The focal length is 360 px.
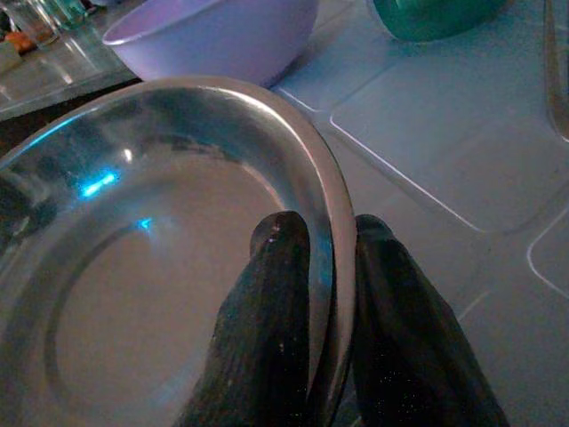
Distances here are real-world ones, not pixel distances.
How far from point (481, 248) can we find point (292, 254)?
0.200 ft

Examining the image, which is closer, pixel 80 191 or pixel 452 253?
pixel 452 253

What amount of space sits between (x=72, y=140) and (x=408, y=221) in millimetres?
144

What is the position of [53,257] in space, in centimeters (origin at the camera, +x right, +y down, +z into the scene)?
(-10.3, 2.2, 16.0)

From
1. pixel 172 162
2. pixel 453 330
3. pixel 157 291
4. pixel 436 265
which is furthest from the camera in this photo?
pixel 172 162

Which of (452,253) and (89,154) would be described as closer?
(452,253)

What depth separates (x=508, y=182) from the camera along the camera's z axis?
115 mm

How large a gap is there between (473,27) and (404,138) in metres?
0.081

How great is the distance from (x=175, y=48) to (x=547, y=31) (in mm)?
167

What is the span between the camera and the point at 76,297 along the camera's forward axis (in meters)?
0.148

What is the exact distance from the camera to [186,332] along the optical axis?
0.117 m

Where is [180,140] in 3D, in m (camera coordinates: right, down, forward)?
(-0.046, -0.030, 0.158)

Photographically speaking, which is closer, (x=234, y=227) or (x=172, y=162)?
(x=234, y=227)

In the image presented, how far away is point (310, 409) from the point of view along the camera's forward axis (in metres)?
0.067

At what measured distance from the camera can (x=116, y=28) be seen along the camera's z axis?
23.3 cm

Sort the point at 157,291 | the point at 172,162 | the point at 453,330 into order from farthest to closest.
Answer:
the point at 172,162 → the point at 157,291 → the point at 453,330

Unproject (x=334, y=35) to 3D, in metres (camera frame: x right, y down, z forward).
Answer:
(0.032, -0.115, 0.240)

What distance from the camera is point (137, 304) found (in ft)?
0.433

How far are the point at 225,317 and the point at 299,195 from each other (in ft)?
0.186

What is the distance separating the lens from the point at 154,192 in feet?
0.530

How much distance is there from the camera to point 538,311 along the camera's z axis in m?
0.087

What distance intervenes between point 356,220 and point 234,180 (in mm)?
69

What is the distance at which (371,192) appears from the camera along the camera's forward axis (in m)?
0.128
